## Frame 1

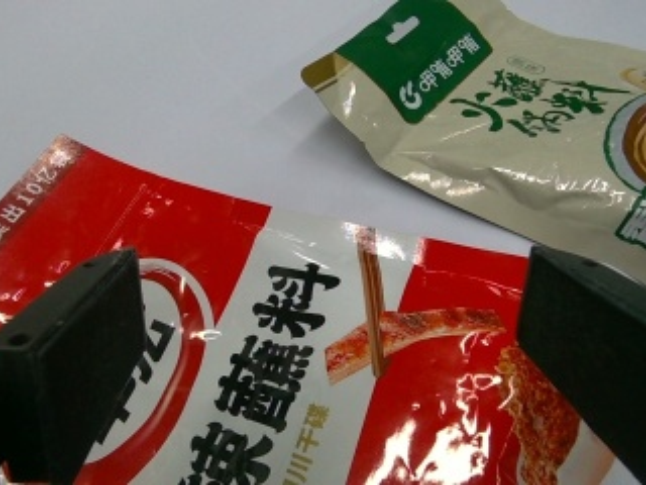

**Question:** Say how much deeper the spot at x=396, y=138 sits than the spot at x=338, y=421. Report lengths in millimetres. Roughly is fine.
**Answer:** 68 mm.

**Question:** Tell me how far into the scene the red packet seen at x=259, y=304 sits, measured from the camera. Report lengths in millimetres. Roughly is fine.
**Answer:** 148 mm.

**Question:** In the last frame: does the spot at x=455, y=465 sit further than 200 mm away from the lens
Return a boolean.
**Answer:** False

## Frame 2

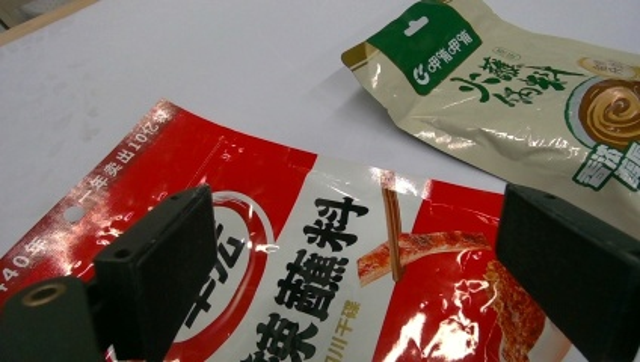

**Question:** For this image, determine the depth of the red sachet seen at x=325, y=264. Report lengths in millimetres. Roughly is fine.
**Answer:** 136 mm.

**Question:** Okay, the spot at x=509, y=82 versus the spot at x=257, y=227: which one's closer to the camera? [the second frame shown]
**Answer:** The spot at x=257, y=227.

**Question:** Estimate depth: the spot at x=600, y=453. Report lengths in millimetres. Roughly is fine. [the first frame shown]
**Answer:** 103 mm.

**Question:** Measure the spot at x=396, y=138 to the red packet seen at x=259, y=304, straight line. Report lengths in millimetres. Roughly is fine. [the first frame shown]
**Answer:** 92 mm.

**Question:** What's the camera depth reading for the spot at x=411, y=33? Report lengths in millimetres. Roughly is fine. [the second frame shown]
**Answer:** 200 mm.

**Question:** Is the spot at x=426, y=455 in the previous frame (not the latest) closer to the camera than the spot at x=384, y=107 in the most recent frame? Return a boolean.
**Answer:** True

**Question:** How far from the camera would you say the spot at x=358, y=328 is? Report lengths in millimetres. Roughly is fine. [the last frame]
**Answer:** 117 mm.

